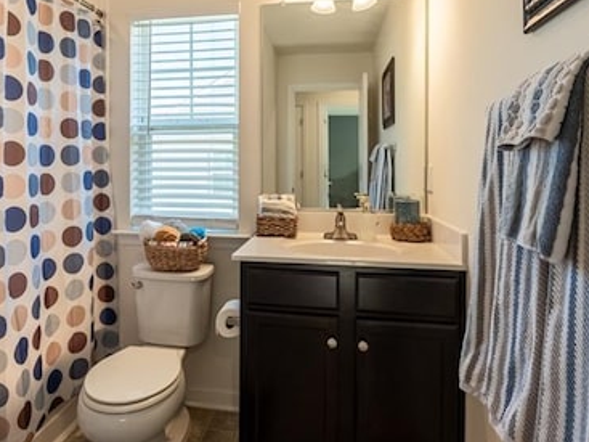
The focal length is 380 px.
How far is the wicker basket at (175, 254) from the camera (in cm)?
182.2
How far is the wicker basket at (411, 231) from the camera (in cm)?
173.4
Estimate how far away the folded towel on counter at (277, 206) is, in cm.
190.3
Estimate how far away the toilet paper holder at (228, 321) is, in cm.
168.7
